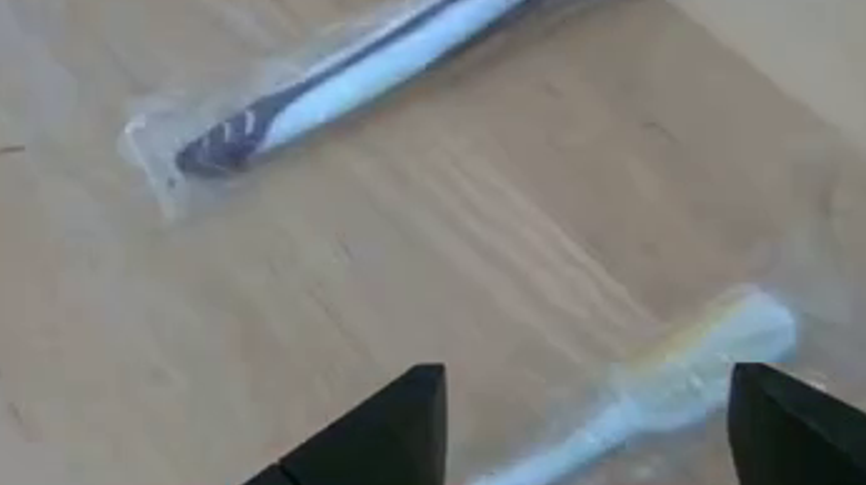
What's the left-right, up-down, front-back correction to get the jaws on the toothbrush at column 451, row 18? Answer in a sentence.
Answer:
The hand-frame displacement from the fingertips to the toothbrush at column 451, row 18 is 2 centimetres left, 4 centimetres up and 7 centimetres forward.
